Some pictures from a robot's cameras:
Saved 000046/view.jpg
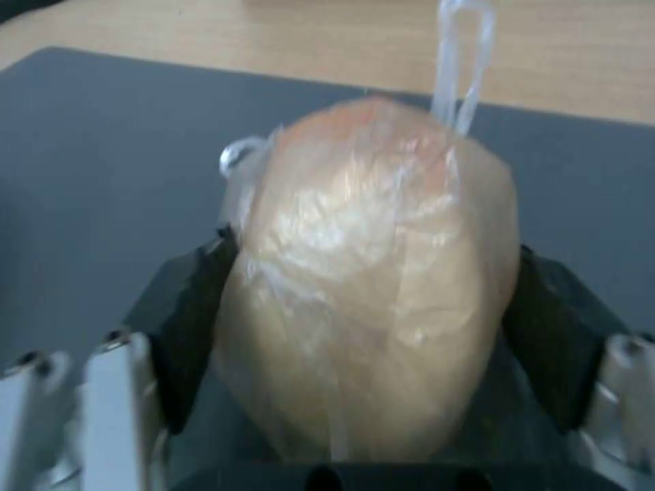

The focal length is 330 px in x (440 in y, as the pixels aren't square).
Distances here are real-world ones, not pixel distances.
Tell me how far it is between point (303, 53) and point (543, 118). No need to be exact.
17cm
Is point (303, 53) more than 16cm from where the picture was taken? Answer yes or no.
yes
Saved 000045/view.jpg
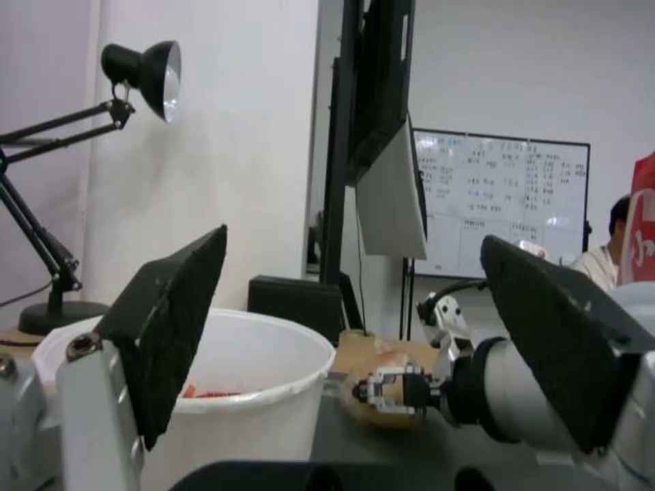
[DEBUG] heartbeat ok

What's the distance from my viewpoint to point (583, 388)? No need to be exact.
8cm
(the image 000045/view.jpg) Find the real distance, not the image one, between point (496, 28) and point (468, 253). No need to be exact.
145cm
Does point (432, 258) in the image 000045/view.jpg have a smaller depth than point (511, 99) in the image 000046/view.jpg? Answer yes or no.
no
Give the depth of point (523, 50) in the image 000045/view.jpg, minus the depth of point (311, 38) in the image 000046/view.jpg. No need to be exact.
255cm
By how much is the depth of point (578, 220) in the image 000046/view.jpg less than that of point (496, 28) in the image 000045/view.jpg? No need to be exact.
265cm
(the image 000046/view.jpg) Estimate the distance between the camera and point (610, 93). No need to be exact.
18cm
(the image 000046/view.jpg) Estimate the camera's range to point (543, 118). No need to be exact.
18cm
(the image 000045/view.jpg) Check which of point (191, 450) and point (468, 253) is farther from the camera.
point (468, 253)
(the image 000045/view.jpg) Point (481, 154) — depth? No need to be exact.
282cm
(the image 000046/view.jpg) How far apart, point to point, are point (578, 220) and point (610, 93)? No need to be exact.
9cm
